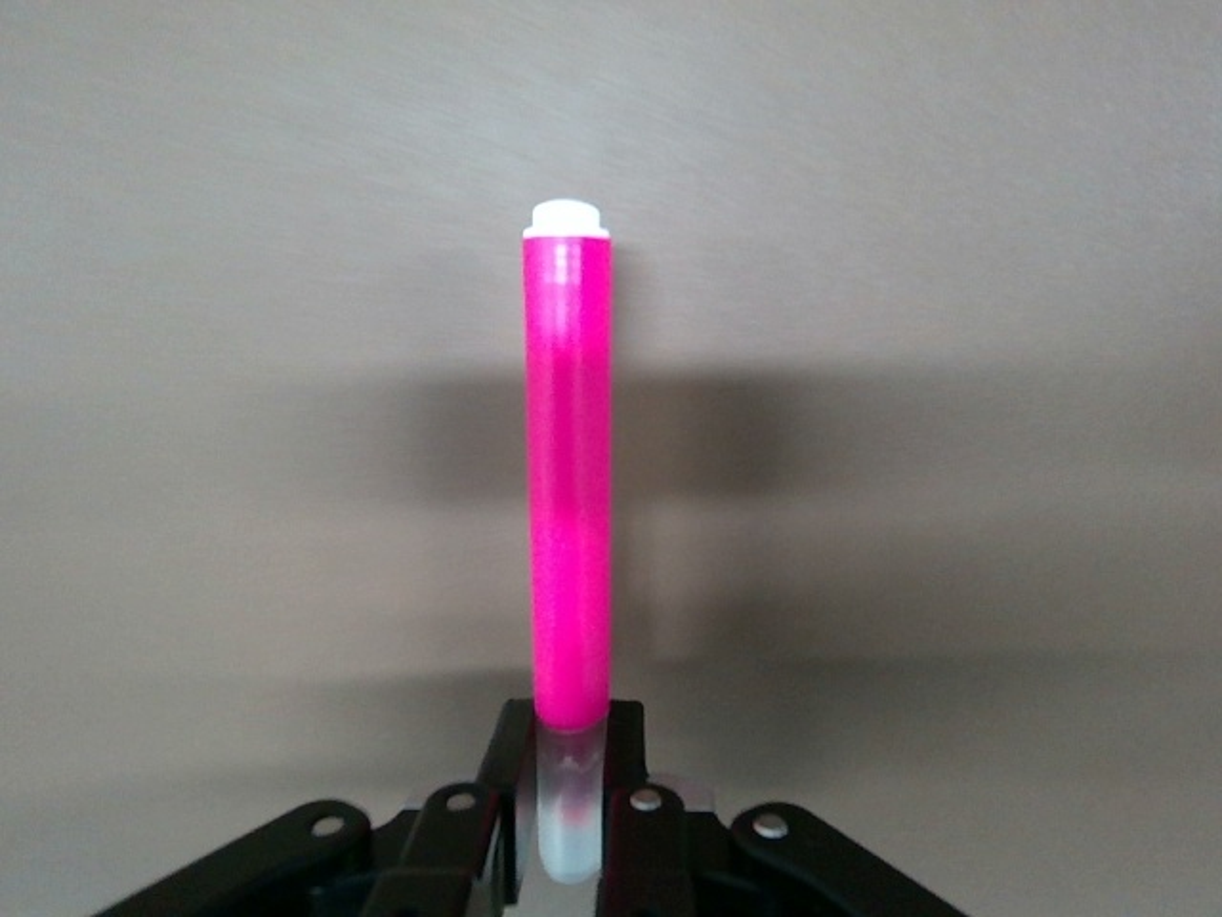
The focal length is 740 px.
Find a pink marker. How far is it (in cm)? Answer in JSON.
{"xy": [566, 247], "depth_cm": 11.4}
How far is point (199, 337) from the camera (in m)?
0.158
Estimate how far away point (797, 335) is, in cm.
15.7
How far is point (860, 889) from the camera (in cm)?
9.6
